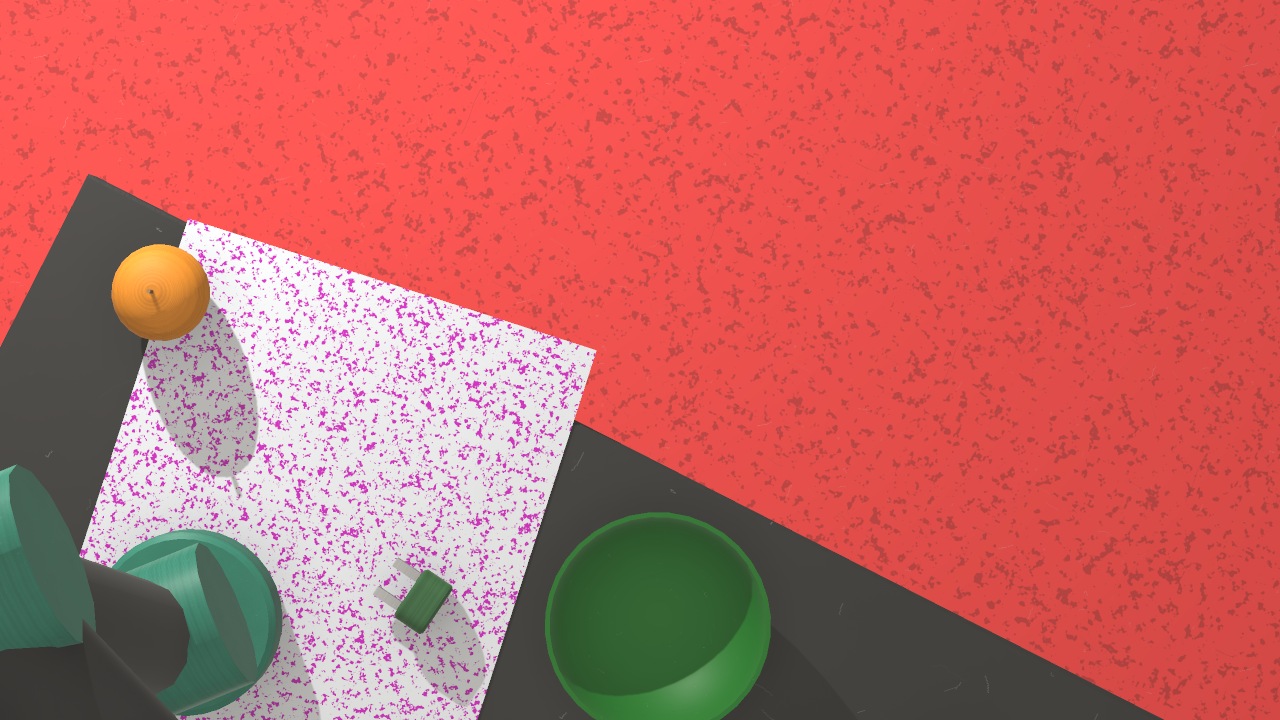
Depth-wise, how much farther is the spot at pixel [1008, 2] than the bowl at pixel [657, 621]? 0.69 m
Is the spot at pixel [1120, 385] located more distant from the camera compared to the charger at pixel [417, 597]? yes
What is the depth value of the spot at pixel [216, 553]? 1.49 m
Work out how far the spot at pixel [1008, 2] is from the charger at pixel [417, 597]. 0.99 m
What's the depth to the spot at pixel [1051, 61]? 2.21 m
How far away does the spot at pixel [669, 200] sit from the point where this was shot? 2.21 m
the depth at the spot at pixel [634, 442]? 2.21 m
